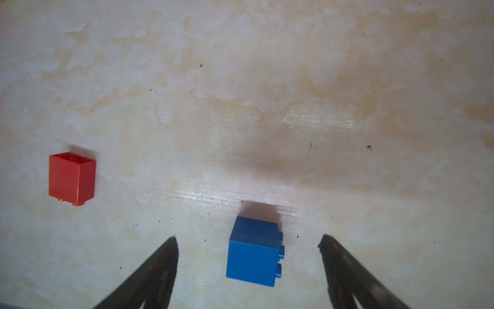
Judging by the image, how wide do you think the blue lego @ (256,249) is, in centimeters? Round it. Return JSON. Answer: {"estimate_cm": 4}
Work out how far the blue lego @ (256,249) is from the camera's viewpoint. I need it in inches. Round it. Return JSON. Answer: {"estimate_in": 5}
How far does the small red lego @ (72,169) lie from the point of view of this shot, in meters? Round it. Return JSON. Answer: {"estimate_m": 0.16}
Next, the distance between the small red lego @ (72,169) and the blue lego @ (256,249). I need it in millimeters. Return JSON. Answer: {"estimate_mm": 177}
